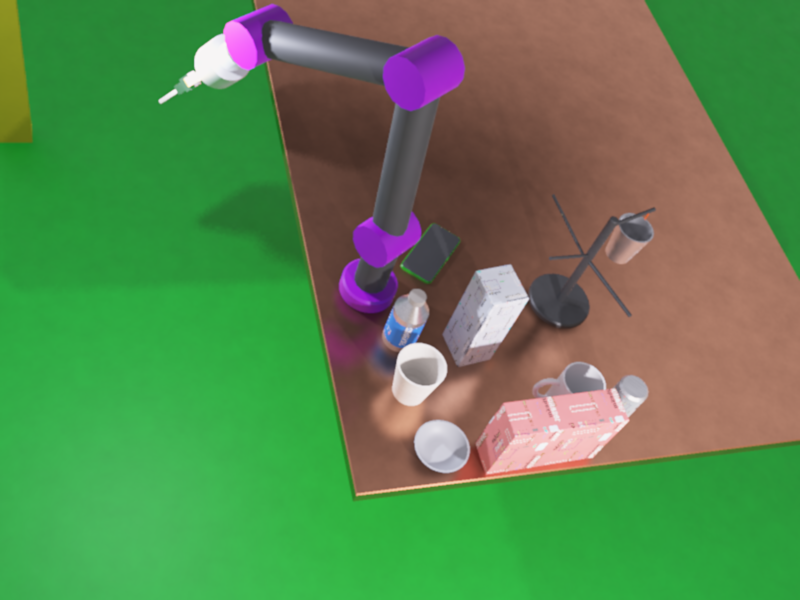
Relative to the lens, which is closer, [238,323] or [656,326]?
[656,326]

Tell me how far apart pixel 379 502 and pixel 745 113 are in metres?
2.462

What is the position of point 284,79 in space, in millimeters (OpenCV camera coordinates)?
(-253, -483, 1944)

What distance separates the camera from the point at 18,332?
2382 millimetres

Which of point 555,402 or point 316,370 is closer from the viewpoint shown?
point 555,402

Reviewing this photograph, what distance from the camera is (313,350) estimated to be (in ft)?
8.454

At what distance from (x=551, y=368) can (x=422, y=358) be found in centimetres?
28.0

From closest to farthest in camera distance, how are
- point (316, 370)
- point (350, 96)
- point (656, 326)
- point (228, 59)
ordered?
point (228, 59), point (656, 326), point (350, 96), point (316, 370)

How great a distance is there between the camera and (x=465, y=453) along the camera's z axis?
150.7cm

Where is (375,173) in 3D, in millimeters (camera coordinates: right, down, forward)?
(-51, -264, 1851)

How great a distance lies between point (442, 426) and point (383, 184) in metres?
0.429

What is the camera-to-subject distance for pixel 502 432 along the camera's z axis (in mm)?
1439

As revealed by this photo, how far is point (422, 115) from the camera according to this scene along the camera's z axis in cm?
130.1

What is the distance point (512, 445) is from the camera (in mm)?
1426

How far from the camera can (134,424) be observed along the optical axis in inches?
91.17

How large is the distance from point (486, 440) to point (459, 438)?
0.167 ft

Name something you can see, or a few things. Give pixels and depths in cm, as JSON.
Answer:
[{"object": "cup", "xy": [628, 239], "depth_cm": 158.8}, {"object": "phone", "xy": [430, 253], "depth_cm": 175.3}]

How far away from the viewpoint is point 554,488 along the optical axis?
8.248 ft
